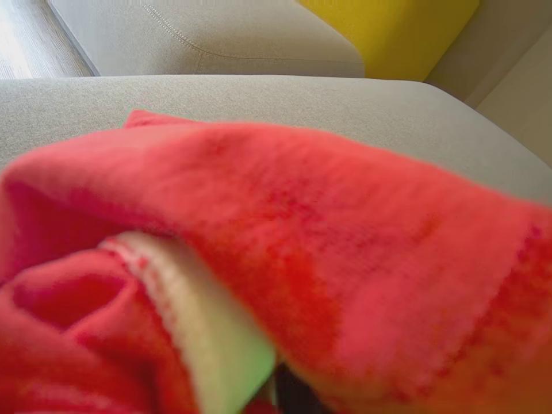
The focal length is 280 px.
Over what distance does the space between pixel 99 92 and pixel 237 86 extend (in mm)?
153

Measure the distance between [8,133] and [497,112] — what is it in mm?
1233

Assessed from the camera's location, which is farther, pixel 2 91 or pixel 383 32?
pixel 383 32

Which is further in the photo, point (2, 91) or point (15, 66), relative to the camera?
point (15, 66)

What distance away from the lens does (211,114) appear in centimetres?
28.1

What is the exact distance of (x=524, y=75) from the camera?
2.949 ft

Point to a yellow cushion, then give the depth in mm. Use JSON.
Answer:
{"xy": [391, 29], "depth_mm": 693}

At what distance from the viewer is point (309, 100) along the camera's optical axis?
14.95 inches

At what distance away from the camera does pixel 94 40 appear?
2.137 feet

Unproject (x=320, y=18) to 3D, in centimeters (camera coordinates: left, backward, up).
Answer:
(-12.3, -79.1, 51.9)

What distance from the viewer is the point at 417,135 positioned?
42.7 centimetres

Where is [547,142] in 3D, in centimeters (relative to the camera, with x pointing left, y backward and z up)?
(-83.7, -92.1, 19.8)

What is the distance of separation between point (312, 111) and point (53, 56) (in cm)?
93.5

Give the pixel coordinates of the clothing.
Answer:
[288,241]

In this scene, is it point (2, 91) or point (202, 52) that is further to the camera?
point (202, 52)

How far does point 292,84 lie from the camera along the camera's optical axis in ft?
1.292

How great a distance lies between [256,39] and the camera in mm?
509

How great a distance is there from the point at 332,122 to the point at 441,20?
0.588 metres

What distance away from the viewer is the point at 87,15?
65.6cm
